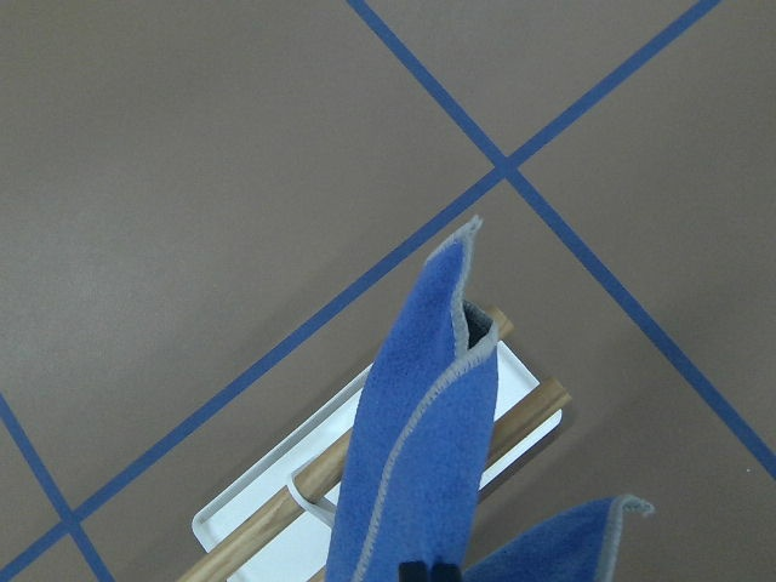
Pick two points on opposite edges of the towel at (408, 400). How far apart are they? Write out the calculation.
Real span ≈ 4.7 cm
Edge pixels: (363, 391), (492, 418)
Apparent span = √((492 − 363)² + (418 − 391)²) = 132 px
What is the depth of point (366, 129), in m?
0.407
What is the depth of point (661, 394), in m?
0.357
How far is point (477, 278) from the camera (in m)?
0.382
